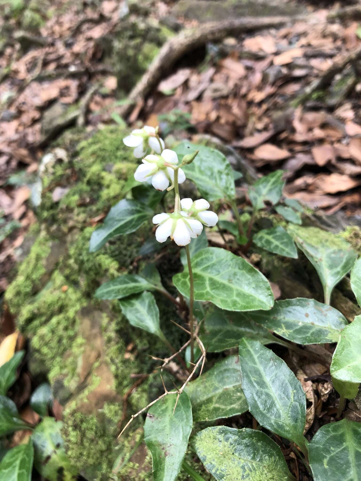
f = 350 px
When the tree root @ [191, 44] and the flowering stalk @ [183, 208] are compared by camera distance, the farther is the tree root.
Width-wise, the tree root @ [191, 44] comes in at 0.8 inches.
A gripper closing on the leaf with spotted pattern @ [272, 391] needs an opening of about 0.7 inches.
